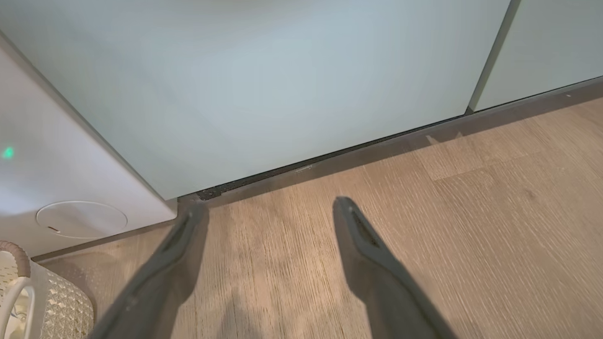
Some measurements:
From this vantage point, how far off is pixel x=200, y=171 in cm?
Answer:
36.5cm
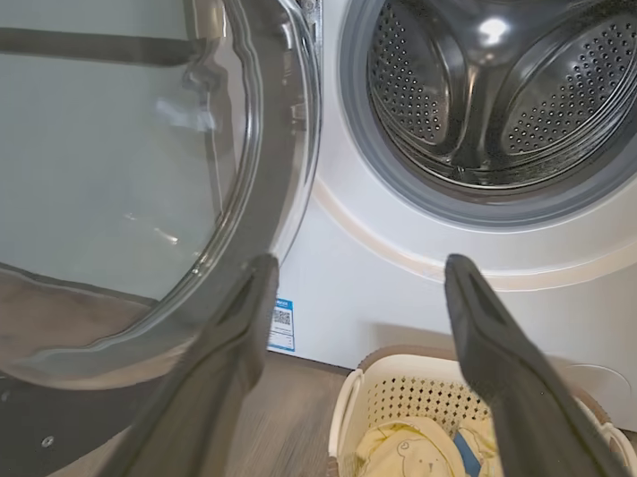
From this vantage point, how far off is pixel x=5, y=475 in cm?
Answer:
28.6cm
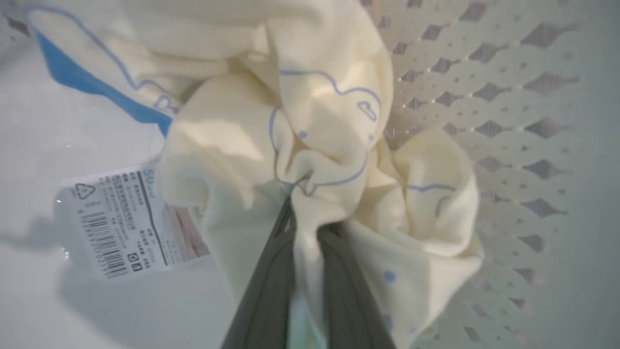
From this vantage point, how far off is pixel x=52, y=325 in cm?
Answer:
11.4cm
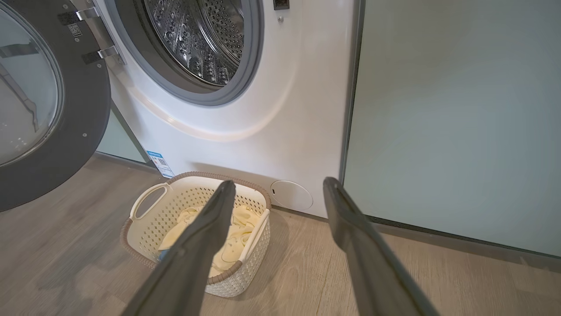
From this vantage point, how far off is the basket at x=145, y=206 in cm?
Answer:
50.0cm
